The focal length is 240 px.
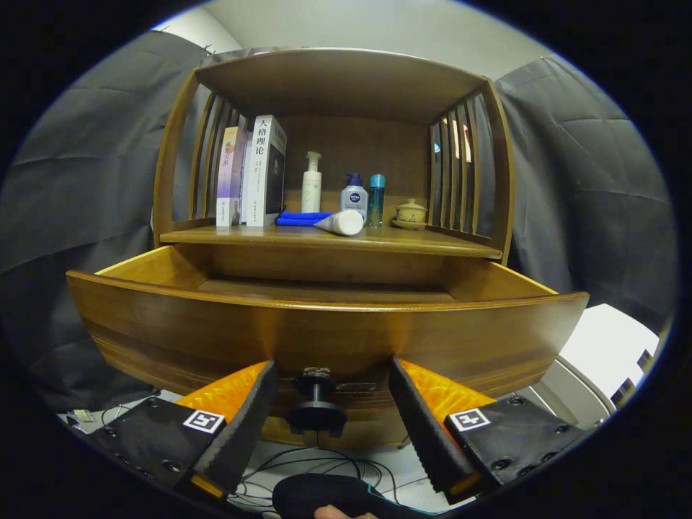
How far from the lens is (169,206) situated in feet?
0.98

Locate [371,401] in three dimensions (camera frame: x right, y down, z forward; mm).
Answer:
(20, 118, 142)

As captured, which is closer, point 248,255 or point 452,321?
point 452,321

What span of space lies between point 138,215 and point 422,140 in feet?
3.31

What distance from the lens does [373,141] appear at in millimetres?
600

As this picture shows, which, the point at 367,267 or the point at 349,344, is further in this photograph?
the point at 367,267

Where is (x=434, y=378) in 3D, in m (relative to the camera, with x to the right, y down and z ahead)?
(0.048, 0.072, 0.105)

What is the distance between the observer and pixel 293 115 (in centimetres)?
55.7

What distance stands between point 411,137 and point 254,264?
59.6 cm

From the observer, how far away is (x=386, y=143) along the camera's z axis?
1.979 feet

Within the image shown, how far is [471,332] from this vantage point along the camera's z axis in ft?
0.44

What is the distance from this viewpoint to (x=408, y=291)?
453 millimetres

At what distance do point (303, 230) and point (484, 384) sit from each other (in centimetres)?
35.9

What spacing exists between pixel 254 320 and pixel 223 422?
7.2 centimetres

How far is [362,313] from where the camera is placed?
0.13m

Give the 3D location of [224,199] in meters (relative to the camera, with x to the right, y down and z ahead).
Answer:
(-0.241, -0.141, 0.415)

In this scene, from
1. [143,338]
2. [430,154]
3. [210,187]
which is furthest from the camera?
[430,154]

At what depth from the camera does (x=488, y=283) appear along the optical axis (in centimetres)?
31.2

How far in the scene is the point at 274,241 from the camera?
30.9 centimetres

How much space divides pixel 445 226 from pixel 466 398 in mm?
529

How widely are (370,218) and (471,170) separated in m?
0.27

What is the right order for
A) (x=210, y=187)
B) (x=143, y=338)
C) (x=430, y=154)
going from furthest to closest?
(x=430, y=154) → (x=210, y=187) → (x=143, y=338)

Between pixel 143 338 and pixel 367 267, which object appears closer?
pixel 143 338
